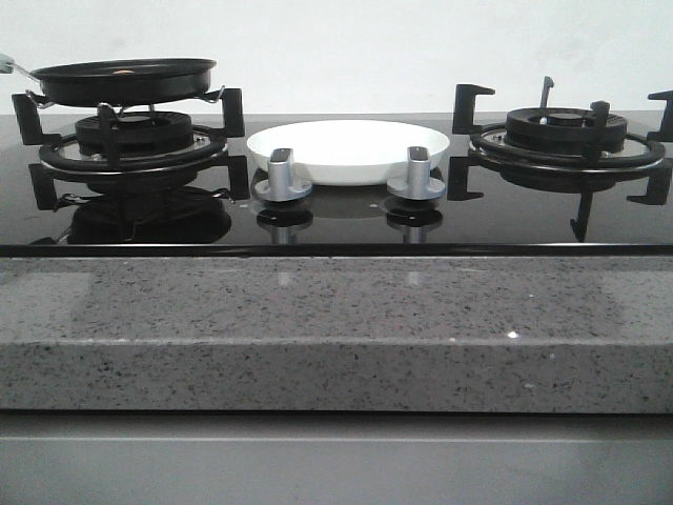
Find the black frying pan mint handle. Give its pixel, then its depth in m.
(105, 82), 0.427 m
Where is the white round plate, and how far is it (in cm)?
(320, 144), 55.4 cm
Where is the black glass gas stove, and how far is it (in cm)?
(205, 183), 83.6 cm
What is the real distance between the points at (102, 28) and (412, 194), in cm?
63.0
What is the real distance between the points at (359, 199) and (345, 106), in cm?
41.6
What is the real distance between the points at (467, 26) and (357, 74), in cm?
17.0
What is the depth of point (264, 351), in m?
0.235
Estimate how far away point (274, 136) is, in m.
0.523
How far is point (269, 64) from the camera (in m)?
0.764
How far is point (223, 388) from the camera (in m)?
0.243
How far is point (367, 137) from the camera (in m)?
0.555
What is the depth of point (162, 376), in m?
0.241
